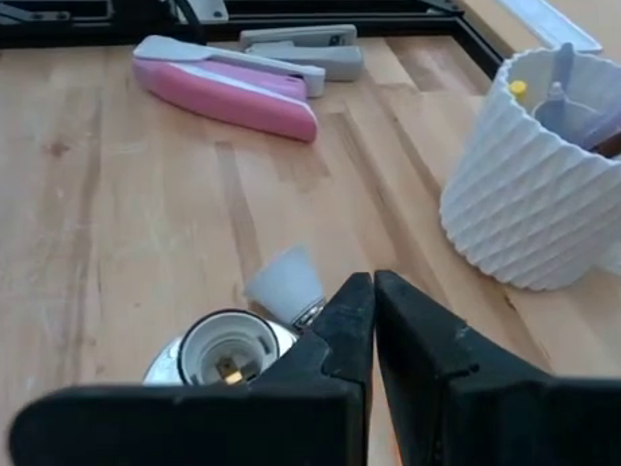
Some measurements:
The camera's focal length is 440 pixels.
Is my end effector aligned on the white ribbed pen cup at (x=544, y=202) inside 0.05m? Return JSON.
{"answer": false}
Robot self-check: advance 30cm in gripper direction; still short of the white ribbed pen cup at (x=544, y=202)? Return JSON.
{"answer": false}
